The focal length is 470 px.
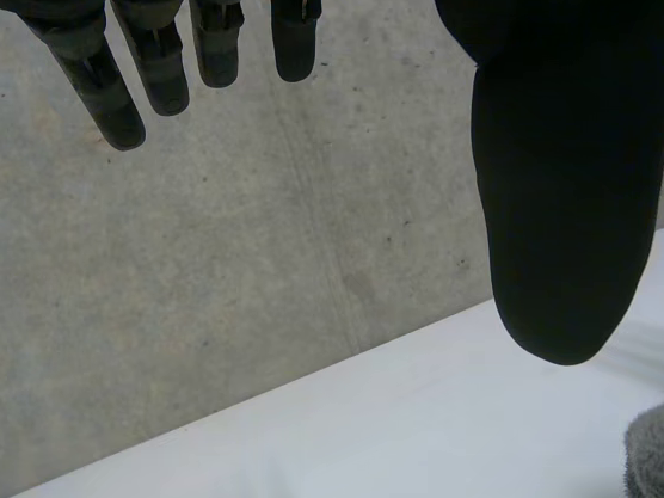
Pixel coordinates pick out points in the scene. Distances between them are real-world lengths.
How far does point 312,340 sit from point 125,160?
360 millimetres

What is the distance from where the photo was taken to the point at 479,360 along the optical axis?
576 millimetres

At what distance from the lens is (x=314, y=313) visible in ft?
2.28

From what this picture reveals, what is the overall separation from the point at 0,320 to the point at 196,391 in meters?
0.27

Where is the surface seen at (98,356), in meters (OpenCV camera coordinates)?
(-0.311, 0.143, 0.607)

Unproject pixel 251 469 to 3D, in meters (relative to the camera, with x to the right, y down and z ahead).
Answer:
(-0.086, 0.236, 0.490)

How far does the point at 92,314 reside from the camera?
0.60 metres

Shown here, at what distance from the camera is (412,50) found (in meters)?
0.71

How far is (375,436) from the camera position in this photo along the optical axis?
482 mm

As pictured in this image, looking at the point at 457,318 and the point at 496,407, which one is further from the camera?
the point at 457,318

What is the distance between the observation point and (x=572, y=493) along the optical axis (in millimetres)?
335

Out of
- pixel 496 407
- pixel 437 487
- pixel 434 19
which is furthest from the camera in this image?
pixel 434 19

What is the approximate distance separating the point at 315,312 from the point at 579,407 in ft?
1.21

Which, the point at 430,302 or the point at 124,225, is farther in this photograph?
the point at 430,302

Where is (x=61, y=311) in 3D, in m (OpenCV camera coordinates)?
(-0.351, 0.081, 0.590)

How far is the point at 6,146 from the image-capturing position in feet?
1.84

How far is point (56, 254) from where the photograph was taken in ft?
1.92

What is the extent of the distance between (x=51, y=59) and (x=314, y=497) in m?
0.59

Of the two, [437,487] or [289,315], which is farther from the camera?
[289,315]

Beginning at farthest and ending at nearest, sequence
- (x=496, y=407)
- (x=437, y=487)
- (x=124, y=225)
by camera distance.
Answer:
(x=124, y=225) > (x=496, y=407) > (x=437, y=487)

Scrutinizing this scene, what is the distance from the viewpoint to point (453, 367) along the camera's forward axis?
57.9 centimetres

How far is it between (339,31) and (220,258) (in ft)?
1.20

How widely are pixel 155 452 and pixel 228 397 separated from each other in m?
0.12
